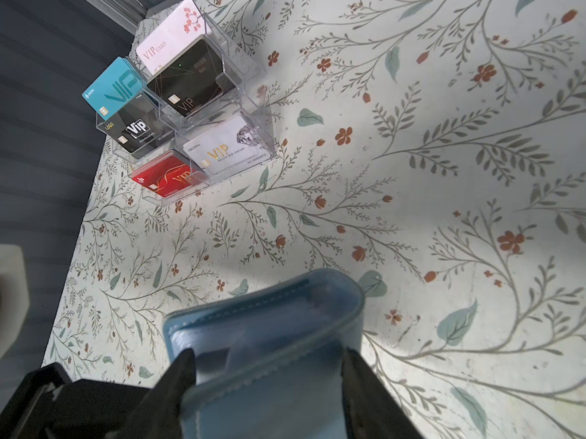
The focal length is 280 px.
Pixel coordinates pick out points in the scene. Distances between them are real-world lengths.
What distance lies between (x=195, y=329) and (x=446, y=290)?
17.3 cm

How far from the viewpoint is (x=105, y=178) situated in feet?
1.641

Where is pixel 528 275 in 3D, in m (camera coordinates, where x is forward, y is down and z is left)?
(0.183, 0.031, -0.140)

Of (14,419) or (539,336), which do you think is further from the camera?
(539,336)

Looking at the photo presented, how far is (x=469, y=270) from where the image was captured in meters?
0.199

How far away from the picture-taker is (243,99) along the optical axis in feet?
0.886

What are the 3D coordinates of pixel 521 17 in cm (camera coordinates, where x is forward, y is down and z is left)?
(20.5, -13.3, -16.0)

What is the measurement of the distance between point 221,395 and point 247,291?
0.219 m

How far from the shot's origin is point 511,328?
18.4cm

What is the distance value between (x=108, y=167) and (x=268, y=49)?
0.372 metres

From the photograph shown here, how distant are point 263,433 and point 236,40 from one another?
407mm

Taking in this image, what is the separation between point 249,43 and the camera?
1.156 feet

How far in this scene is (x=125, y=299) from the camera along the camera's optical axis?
40.1 cm

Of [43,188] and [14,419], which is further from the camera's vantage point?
[43,188]

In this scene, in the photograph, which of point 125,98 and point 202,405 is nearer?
point 202,405

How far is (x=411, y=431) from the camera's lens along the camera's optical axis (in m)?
0.068

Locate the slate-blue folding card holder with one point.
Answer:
(262,308)

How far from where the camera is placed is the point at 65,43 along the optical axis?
1.624 ft
